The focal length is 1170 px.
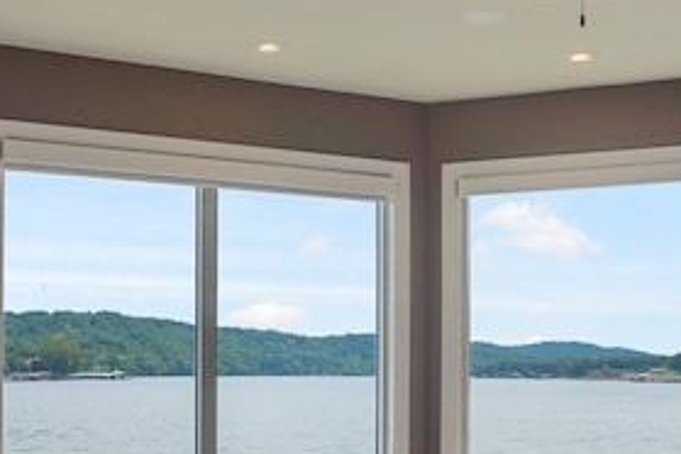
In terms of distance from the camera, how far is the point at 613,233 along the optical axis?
706 centimetres

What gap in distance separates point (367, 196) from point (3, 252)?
2.22 m

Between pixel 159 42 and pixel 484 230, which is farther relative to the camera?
pixel 484 230

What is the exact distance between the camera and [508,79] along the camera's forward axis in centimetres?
663

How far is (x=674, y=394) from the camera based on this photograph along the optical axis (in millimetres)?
6896

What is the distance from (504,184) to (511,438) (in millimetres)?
1498

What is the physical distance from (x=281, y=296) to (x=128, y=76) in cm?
153

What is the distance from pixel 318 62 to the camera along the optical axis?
617cm

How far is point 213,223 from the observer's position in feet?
21.2

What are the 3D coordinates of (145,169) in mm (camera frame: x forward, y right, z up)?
(6127, -1025, 302)

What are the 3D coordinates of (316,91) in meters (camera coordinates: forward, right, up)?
(6.77, -0.15, 0.76)

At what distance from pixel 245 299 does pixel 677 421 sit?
256 cm

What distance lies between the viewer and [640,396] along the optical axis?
6980 millimetres

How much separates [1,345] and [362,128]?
2.50 meters

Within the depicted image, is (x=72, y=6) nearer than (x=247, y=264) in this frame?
Yes

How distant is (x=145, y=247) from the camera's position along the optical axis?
20.5 ft

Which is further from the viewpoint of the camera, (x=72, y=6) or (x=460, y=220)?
(x=460, y=220)

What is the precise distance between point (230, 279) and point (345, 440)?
1.22 meters

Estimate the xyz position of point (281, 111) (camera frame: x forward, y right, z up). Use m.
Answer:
(6.64, -0.33, 0.64)

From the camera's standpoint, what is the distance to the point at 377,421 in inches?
274

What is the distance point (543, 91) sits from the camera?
6956 millimetres
